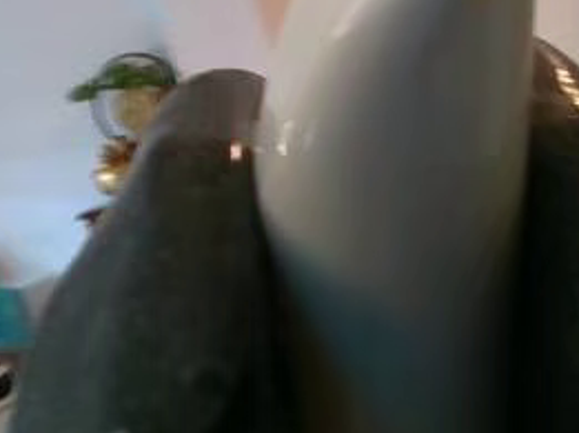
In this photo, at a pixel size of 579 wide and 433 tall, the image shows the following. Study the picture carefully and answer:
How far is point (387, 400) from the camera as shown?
0.07m

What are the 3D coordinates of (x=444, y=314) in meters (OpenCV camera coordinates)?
(0.012, 0.007, 0.069)

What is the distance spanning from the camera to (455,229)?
66 mm

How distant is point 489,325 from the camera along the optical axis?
2.76 inches

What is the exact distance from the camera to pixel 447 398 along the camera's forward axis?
7.1 centimetres

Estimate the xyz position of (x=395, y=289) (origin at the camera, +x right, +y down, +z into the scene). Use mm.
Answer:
(8, 5, 68)

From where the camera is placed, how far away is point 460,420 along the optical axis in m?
0.07

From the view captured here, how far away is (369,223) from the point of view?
0.216ft

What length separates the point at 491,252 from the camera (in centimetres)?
6.7

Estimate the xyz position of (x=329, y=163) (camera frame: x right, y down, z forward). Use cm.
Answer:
(0.3, -0.4, 6.4)

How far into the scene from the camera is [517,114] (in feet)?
0.20

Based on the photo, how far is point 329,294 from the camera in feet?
0.22
